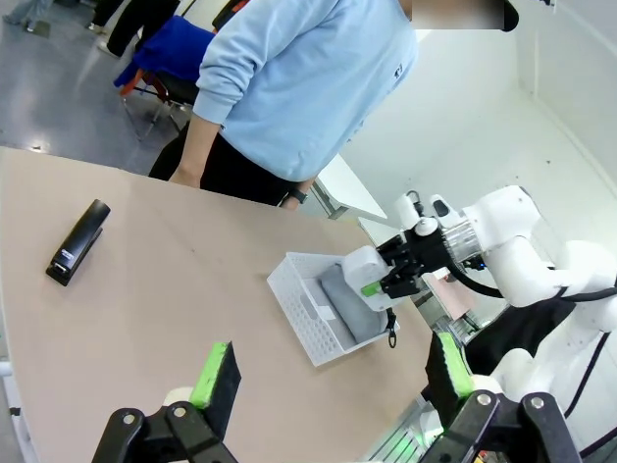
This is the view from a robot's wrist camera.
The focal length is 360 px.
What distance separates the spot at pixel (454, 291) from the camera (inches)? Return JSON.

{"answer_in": 85.2}

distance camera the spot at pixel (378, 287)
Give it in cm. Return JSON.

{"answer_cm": 64.6}

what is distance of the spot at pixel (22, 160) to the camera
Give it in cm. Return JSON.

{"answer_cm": 39.7}

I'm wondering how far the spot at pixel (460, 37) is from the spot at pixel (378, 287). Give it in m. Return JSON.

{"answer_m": 2.306}

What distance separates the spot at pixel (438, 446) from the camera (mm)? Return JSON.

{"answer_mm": 70}

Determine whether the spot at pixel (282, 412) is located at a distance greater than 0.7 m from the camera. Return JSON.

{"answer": false}

